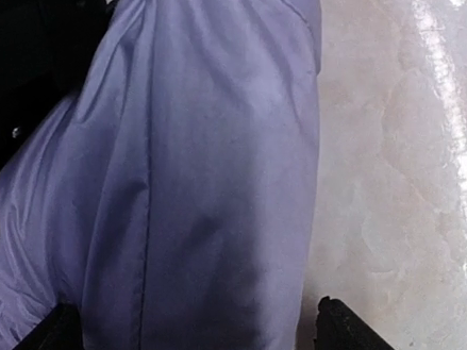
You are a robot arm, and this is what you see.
the fabric located at (153,205) in-plane fingertip correction (inches; positive means right and down)	-0.4, -1.5
